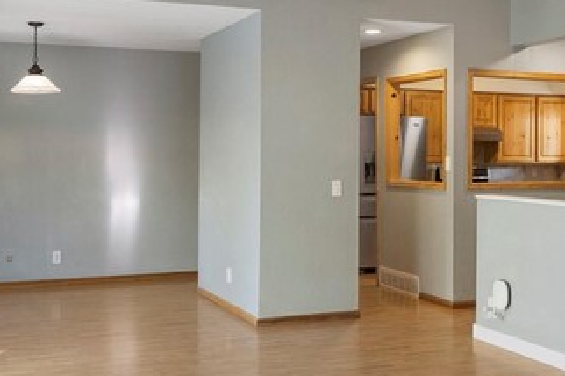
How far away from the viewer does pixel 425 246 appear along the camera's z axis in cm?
747

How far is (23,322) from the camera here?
22.1ft

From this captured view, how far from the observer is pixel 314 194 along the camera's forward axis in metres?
6.66

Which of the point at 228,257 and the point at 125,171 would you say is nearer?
the point at 228,257

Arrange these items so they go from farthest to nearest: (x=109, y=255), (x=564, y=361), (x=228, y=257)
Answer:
1. (x=109, y=255)
2. (x=228, y=257)
3. (x=564, y=361)

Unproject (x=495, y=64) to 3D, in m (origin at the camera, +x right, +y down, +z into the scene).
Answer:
(1.86, -1.08, 7.08)

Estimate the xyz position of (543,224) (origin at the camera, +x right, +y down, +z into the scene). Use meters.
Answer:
(1.70, 0.24, 5.30)

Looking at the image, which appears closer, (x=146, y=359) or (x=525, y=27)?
(x=146, y=359)

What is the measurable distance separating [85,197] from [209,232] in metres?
1.67

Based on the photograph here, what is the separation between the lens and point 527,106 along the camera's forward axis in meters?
8.79

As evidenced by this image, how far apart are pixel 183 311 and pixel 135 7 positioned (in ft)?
8.35

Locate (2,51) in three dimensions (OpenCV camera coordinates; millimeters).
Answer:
(-2698, -1322, 8234)

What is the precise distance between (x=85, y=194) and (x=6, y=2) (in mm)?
2844

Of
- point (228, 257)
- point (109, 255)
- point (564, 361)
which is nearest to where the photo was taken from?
point (564, 361)

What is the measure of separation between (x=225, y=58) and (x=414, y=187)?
211 centimetres

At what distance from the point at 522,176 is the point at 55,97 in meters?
5.12

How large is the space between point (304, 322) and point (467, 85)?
7.98ft

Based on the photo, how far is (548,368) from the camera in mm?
5152

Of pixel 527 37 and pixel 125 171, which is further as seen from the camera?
pixel 125 171

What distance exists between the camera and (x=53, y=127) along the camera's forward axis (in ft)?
27.8

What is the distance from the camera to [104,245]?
868 cm

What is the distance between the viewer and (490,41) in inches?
278

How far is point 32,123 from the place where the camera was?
330 inches
